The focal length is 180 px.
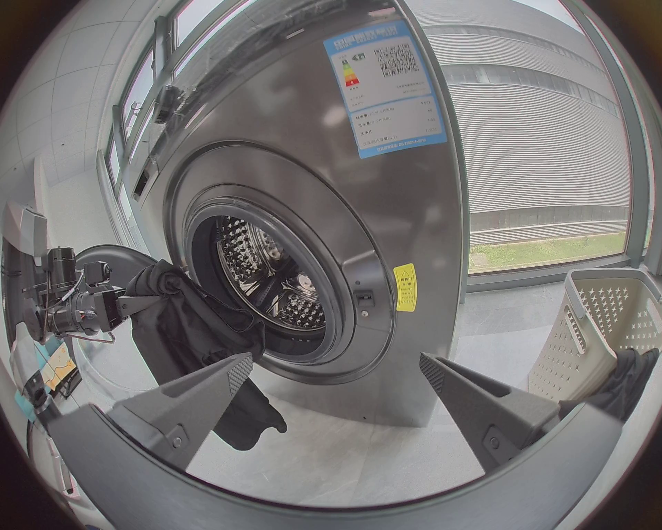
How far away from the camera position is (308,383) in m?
0.353

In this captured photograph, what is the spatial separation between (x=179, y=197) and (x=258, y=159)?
0.187m

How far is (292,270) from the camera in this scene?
2.018 feet

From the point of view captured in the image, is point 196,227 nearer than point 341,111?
No

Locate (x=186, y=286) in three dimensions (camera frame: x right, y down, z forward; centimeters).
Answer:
(-23.1, 3.4, 23.6)

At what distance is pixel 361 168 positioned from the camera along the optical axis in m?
0.129

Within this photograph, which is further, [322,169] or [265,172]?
[265,172]

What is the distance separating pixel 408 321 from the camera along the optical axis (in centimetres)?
18.2

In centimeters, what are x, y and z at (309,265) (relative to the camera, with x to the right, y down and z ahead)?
(-2.6, 0.1, 19.8)

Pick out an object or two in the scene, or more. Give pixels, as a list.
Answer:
- basket (592, 332)

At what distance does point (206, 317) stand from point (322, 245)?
229 millimetres

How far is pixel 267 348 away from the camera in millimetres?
353

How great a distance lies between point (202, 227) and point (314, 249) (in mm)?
215

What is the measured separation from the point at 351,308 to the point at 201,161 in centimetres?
26.8

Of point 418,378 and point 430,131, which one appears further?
point 418,378

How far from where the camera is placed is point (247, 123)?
134 millimetres

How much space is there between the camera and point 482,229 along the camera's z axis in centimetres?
65.0

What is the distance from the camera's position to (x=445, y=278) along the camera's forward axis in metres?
0.147
